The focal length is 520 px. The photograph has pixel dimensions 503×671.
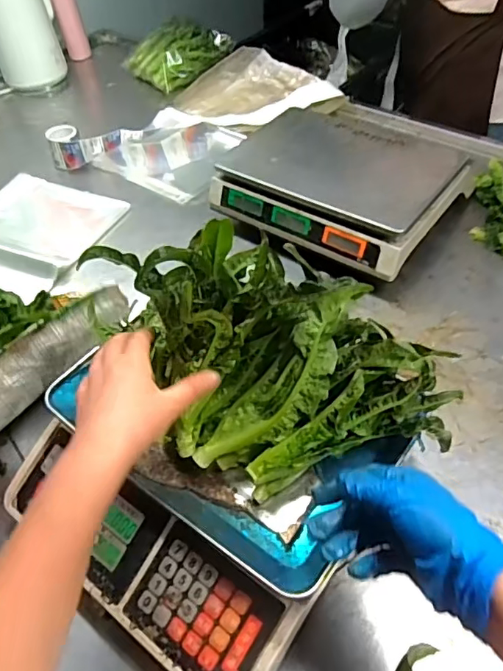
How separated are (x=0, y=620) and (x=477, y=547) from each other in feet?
0.909

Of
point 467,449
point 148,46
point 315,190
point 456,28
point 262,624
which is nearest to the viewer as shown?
point 262,624

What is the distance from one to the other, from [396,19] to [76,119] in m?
0.789

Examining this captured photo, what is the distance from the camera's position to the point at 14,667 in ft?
0.950

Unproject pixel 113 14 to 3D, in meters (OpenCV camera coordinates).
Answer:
(-0.393, -0.916, 1.488)

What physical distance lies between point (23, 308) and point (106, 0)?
1.233m

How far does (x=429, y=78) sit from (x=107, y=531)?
1.005 m

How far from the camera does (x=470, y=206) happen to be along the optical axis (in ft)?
2.906

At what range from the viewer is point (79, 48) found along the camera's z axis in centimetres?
133.4

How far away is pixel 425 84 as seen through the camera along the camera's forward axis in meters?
1.041

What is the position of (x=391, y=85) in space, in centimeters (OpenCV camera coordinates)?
(34.3, -61.0, 127.6)

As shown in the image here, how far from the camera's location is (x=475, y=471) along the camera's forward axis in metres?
0.579

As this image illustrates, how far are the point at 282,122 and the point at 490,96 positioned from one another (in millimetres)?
433

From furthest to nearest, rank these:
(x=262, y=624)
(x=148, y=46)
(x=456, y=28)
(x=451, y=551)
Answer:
1. (x=148, y=46)
2. (x=456, y=28)
3. (x=262, y=624)
4. (x=451, y=551)

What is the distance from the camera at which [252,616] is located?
0.434m

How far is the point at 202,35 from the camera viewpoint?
47.09 inches

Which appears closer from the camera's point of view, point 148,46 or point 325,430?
point 325,430

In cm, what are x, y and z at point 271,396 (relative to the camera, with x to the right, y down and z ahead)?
(1.8, 5.3, 45.2)

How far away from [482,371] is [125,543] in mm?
471

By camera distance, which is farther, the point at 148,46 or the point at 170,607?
the point at 148,46

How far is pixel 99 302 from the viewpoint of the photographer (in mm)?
658

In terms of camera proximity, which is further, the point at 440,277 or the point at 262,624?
the point at 440,277

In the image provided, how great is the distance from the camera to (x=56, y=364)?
2.120 ft
